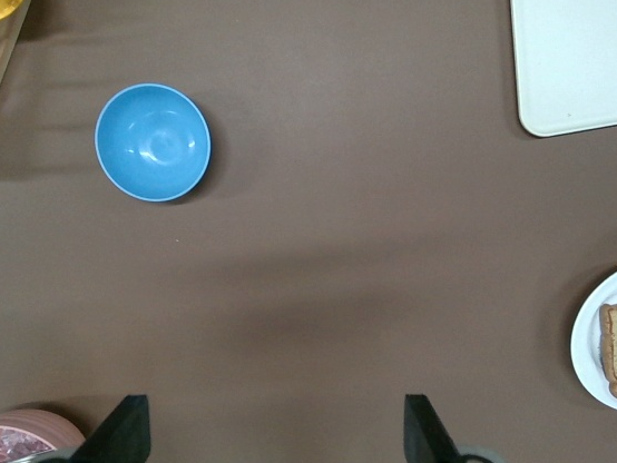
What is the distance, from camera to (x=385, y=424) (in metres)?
0.616

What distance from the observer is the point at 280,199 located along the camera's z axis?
1.847 feet

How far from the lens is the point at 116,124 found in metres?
0.519

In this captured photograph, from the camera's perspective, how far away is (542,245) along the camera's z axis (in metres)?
0.577

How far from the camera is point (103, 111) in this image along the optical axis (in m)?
0.497

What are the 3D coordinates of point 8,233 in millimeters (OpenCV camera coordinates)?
(-400, 2, 566)

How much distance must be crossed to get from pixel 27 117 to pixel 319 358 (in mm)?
495

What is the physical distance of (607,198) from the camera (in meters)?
0.567

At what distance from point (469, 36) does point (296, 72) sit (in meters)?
0.217

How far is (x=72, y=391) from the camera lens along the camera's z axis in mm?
605

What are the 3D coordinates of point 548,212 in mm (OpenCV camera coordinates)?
(317, -26, 569)

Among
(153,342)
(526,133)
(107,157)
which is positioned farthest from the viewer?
(153,342)

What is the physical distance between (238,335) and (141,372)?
150 millimetres

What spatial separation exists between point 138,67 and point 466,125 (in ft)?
1.366

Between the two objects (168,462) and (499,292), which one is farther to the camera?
(168,462)

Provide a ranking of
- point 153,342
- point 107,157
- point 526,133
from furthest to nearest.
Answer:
point 153,342 > point 526,133 > point 107,157

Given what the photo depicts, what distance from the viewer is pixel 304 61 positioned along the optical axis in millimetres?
536

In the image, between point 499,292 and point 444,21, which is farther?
point 499,292

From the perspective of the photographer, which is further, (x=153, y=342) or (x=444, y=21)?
(x=153, y=342)

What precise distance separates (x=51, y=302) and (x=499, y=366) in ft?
2.064

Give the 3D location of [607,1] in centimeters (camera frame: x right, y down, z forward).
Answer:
(36.2, -27.8, 52.7)

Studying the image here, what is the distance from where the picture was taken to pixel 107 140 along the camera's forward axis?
51.7cm

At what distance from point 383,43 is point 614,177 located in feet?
1.139
